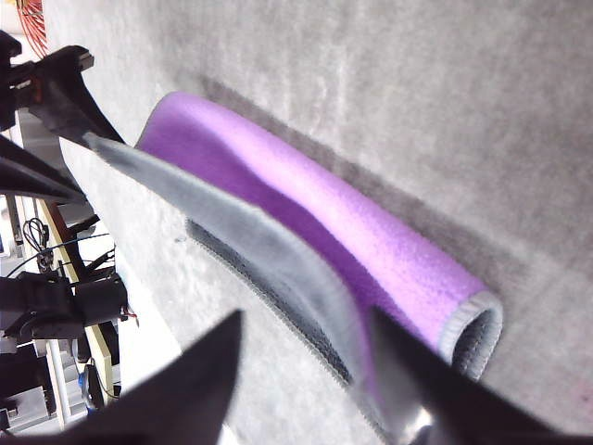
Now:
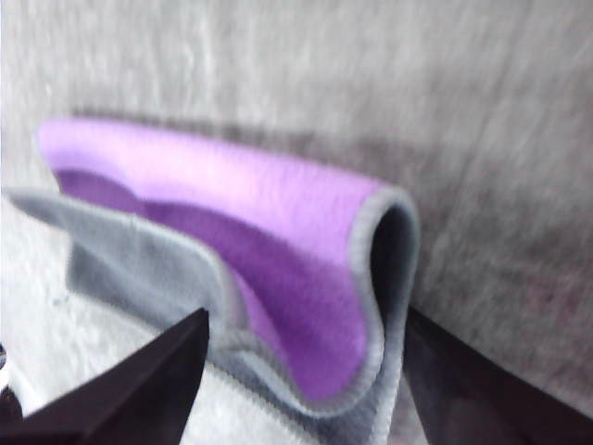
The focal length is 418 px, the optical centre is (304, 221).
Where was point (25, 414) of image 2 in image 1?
[129, 297]
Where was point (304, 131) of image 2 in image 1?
[416, 198]
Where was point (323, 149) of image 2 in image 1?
[431, 219]
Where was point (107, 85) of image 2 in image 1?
[238, 76]
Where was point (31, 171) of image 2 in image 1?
hidden
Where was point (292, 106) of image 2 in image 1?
[410, 173]
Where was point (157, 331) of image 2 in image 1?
[261, 292]
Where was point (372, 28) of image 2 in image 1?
[497, 146]
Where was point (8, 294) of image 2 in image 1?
[122, 202]
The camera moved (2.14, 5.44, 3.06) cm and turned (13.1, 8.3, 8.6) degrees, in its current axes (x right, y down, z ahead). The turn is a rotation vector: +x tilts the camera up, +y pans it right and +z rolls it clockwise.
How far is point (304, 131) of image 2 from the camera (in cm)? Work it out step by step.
Same point in image 1: (416, 198)
Lens distortion: small
With the camera's turn undone = (416, 198) rotated by (-13.1, -8.3, -8.6) degrees = (356, 282)
Parallax in y = 282 - 131 = 151 px
Pixels from centre = 282 - 221 = 61 px
Depth = (focal length * move down - pixels from centre * move ahead) / parallax = (418 * 5.44 - 61 * 3.06) / 151 = (2273.92 - 186.66) / 151 = 2087.26 / 151 = 13.8 cm
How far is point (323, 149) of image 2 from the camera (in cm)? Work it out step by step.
Same point in image 1: (431, 219)
Lens distortion: small
With the camera's turn undone = (431, 219) rotated by (-13.1, -8.3, -8.6) degrees = (375, 300)
Parallax in y = 300 - 149 = 151 px
Pixels from centre = 300 - 221 = 79 px
Depth = (focal length * move down - pixels from centre * move ahead) / parallax = (418 * 5.44 - 79 * 3.06) / 151 = (2273.92 - 241.74) / 151 = 2032.18 / 151 = 13.5 cm
